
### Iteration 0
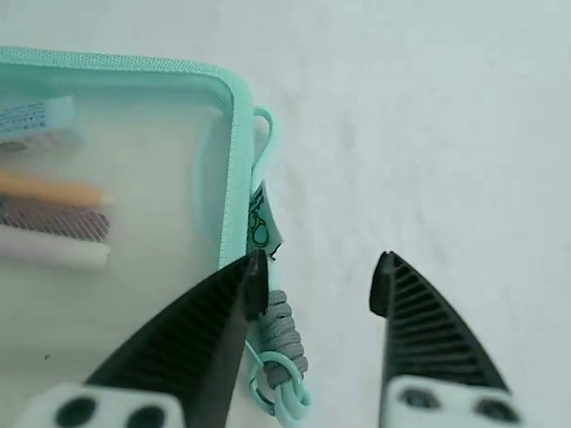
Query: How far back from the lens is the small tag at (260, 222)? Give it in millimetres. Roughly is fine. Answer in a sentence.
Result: It's about 190 mm away.

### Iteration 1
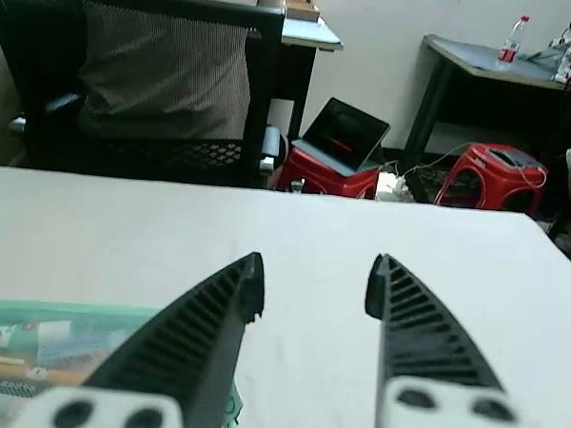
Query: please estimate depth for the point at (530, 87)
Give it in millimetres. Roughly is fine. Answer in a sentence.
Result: It's about 1867 mm away.
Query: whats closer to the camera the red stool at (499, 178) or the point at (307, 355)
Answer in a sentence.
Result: The point at (307, 355) is closer.
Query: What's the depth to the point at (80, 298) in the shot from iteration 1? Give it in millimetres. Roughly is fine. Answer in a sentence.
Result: The depth is 374 mm.
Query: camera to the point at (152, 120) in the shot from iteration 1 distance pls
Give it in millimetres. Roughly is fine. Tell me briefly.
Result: About 805 mm.
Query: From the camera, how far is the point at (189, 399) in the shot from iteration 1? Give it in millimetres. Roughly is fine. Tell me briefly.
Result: 81 mm.
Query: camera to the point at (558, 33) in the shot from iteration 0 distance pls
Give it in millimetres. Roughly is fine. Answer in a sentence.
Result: That's 280 mm.
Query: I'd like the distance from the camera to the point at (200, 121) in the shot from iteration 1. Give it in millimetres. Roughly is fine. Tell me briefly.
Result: 809 mm, roughly.
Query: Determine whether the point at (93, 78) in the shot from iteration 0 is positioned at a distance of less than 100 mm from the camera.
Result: No
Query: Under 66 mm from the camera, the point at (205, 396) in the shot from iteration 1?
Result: No
